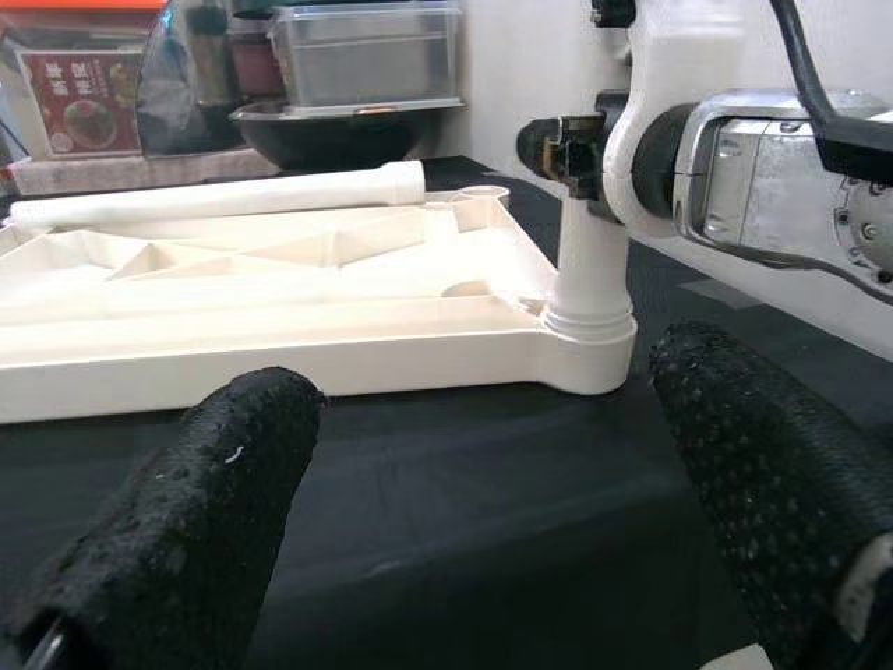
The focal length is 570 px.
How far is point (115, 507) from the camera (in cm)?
6.1
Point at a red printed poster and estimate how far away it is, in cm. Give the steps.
Pixel: (81, 90)
Endpoints: (80, 52), (80, 155)
Span in the image = 155 − 52 = 103 px
Physical span ≈ 18.2 cm
Distance from the camera = focal length × physical span / span in the image = 570 × 18.2 / 103 = 100.7 cm
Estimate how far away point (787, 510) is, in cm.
6.5
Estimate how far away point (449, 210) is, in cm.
54.4
